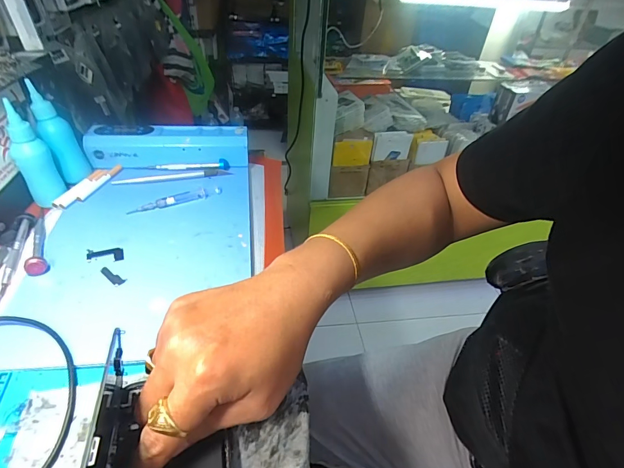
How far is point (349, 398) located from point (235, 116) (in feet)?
6.961

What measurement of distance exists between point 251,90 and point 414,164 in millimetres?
1809

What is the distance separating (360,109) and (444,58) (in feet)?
1.459

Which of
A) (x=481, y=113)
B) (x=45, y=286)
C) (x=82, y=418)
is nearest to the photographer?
(x=82, y=418)

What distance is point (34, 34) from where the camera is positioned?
0.474 meters

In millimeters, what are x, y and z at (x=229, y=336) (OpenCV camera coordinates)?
(-49, 60, 217)

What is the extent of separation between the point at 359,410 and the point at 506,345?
21.8 cm

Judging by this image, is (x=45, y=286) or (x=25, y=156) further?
(x=25, y=156)

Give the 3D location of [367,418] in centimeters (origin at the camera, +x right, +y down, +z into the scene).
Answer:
(7.6, 25.2, 50.4)

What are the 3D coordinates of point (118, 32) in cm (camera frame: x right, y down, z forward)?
(-53.8, -55.9, 102.4)

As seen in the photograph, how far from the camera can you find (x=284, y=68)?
253.1 cm

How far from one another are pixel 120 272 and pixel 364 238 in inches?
9.33

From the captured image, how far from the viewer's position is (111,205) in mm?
436

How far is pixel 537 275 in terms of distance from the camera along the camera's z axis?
55.5 centimetres

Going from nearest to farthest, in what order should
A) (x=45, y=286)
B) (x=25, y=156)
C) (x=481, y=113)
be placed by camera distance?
(x=45, y=286)
(x=25, y=156)
(x=481, y=113)

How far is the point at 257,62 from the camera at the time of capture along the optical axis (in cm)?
248.1

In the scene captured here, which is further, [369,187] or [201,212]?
[369,187]

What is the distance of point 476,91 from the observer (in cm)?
150.5

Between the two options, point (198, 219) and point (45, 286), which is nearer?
point (45, 286)

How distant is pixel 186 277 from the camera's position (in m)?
0.362

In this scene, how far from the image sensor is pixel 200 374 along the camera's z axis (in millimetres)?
199

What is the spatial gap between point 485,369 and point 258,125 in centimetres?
248.0

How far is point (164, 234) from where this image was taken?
40.3 centimetres
